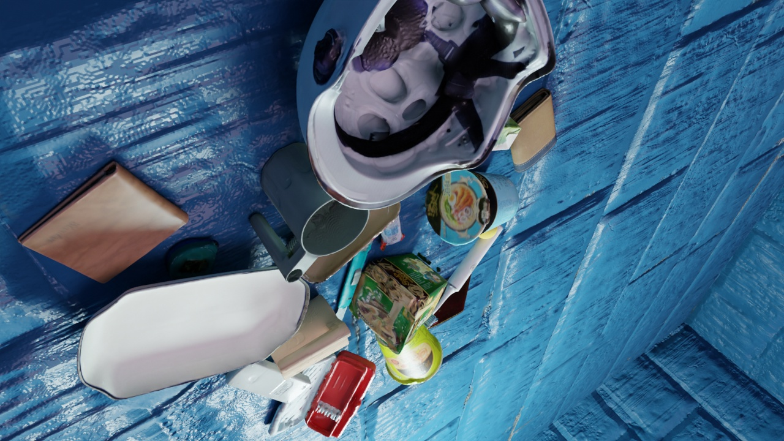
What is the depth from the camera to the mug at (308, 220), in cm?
61.9
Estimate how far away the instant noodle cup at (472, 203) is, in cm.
84.1
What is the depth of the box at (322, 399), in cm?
99.2
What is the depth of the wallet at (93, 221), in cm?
54.0
